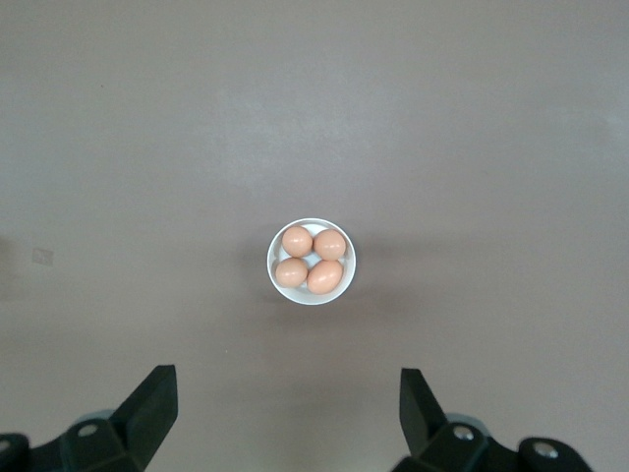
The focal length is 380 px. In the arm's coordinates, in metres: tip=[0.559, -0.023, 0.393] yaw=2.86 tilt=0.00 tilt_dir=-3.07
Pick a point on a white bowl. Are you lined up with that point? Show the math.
White bowl: at (300, 294)
Going straight down, the gripper lands at: (305, 252)
Gap right in the image ~ -0.008 m
Gap up in the image ~ -0.060 m
Image right, in the arm's axes = (cos(yaw), sin(yaw)) = (cos(2.86), sin(2.86)) = (-0.961, 0.278)
Image up, in the arm's axes = (-sin(yaw), cos(yaw)) = (-0.278, -0.961)
Move = gap right * image right + gap up * image up = -0.008 * (-0.961, 0.278) + (-0.060) * (-0.278, -0.961) = (0.024, 0.055) m
Target = tip + move = (0.559, -0.023) + (0.024, 0.055) = (0.583, 0.032) m
Distance to move = sqrt(0.024**2 + 0.055**2) = 0.060 m
Lined up (within 0.02 m)? 0.060 >= 0.02, so no
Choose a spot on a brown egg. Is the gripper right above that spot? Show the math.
Brown egg: at (324, 277)
Going straight down, the gripper lands at: (305, 252)
Gap right in the image ~ 0.025 m
Gap up in the image ~ -0.033 m
Image right, in the arm's axes = (cos(yaw), sin(yaw)) = (cos(2.86), sin(2.86)) = (-0.961, 0.278)
Image up, in the arm's axes = (-sin(yaw), cos(yaw)) = (-0.278, -0.961)
Move = gap right * image right + gap up * image up = 0.025 * (-0.961, 0.278) + (-0.033) * (-0.278, -0.961) = (-0.015, 0.039) m
Target = tip + move = (0.559, -0.023) + (-0.015, 0.039) = (0.544, 0.016) m
Distance to move = sqrt((-0.015)**2 + 0.039**2) = 0.042 m
Lined up (within 0.02 m)? 0.042 >= 0.02, so no
